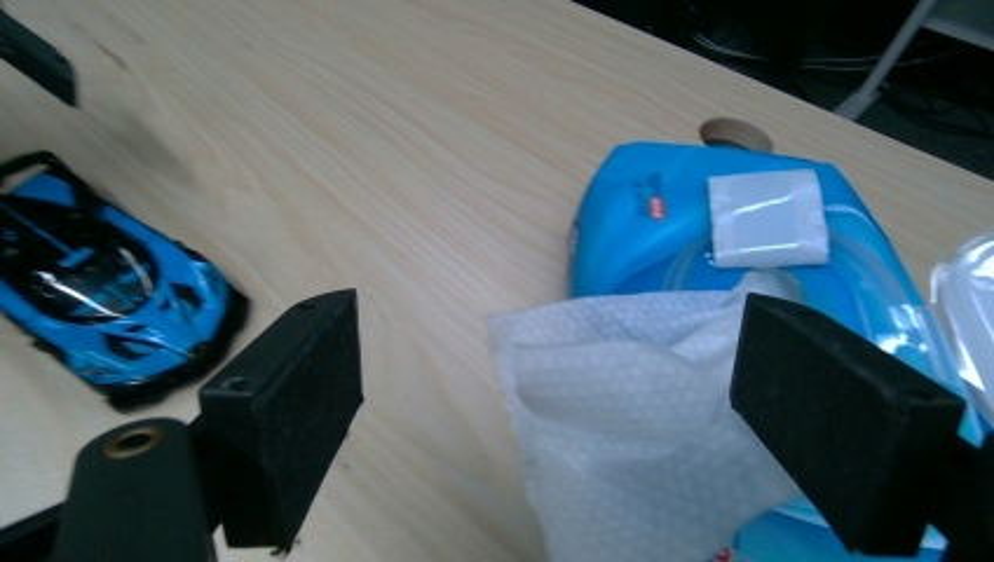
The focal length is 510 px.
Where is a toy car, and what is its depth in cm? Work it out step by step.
Pixel: (125, 305)
Endpoints: (43, 351), (139, 223)
Apparent size = √((139 − 43)² + (351 − 223)²) = 160 px
Real size ≈ 6.5 cm
Distance = focal length × real size / apparent size = 510 × 6.5 / 160 = 20.7 cm
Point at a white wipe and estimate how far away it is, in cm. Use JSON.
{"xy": [767, 209], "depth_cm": 19.1}
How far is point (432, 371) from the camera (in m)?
0.224
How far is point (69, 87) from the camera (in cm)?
24.3
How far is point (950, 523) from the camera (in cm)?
6.1
